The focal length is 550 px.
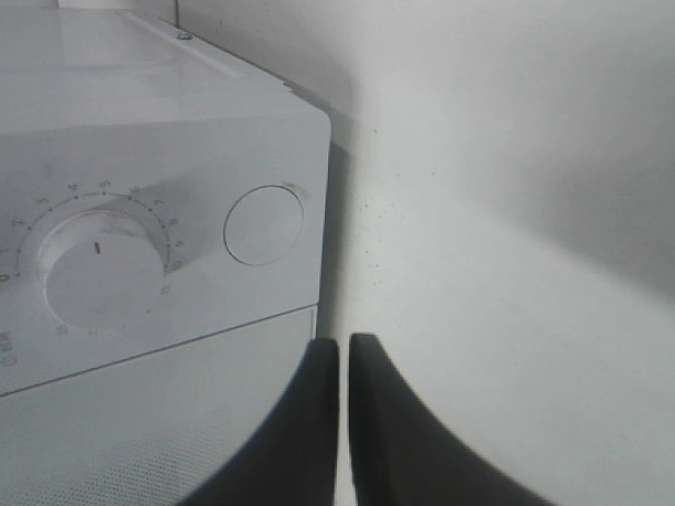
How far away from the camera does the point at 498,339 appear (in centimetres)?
17.9

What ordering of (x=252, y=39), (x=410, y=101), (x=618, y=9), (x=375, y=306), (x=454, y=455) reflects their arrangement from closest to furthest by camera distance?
(x=454, y=455), (x=618, y=9), (x=410, y=101), (x=375, y=306), (x=252, y=39)

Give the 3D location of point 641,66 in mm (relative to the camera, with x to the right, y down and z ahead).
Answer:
(71, -44, 130)

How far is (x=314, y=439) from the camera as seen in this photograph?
78 mm

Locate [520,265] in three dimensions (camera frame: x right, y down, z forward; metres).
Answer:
(0.055, 0.004, 0.168)

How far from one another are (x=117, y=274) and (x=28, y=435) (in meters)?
0.08

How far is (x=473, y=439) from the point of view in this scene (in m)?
0.20

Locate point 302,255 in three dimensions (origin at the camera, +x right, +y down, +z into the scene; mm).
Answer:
(-15, 1, 237)

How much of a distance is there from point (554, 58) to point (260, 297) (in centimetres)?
14.5

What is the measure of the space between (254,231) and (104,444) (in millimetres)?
109

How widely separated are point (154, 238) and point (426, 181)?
10.0 centimetres

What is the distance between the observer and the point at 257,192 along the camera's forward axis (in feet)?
0.69

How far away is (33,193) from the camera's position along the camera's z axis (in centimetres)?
17.0

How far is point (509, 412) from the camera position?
180 mm

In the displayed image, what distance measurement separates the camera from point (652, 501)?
0.468 feet

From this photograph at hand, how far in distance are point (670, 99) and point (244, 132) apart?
0.13 m

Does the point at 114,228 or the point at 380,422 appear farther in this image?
the point at 114,228

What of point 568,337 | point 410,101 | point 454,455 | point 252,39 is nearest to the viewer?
point 454,455

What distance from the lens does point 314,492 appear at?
0.06 meters

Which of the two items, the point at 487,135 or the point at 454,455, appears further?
the point at 487,135

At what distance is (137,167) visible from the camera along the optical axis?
0.601 feet

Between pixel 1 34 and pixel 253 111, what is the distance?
0.532 feet
